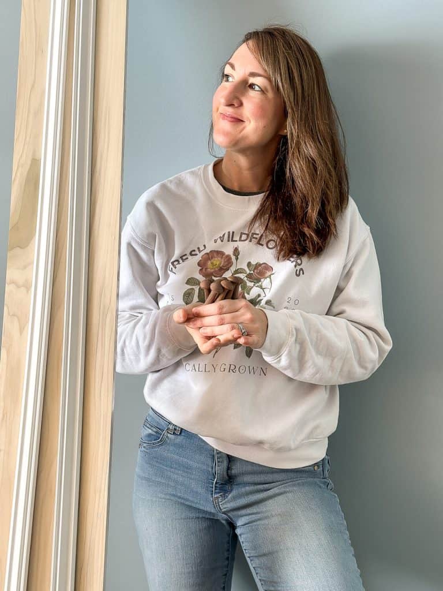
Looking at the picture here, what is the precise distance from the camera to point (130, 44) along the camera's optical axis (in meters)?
1.23

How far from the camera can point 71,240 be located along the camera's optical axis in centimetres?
82

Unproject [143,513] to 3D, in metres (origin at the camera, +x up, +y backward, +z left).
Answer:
(-0.36, -1.01, 0.13)

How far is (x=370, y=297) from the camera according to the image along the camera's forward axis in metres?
1.04

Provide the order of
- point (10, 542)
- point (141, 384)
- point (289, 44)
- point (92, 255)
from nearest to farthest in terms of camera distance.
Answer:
point (10, 542) < point (92, 255) < point (289, 44) < point (141, 384)

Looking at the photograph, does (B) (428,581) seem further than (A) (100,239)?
Yes

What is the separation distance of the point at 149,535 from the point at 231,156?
663mm

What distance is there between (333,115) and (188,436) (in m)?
0.63

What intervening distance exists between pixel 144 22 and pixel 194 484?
2.93 feet

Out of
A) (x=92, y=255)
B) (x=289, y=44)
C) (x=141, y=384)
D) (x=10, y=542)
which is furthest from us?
(x=141, y=384)

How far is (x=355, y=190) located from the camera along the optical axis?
1197mm

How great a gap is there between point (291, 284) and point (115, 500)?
1.91 feet

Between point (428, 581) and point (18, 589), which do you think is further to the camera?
point (428, 581)

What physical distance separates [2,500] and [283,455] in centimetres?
46

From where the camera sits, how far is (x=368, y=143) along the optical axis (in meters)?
1.18

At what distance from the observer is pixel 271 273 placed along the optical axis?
41.3 inches

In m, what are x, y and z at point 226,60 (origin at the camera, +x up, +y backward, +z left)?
(0.47, -1.21, -0.01)

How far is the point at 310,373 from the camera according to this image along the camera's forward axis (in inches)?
38.7

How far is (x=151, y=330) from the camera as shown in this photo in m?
1.02

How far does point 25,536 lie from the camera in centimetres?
73

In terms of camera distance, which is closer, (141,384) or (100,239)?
(100,239)

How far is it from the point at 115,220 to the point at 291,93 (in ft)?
1.33

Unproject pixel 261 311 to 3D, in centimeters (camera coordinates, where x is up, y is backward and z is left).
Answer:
(-3, -93, -6)
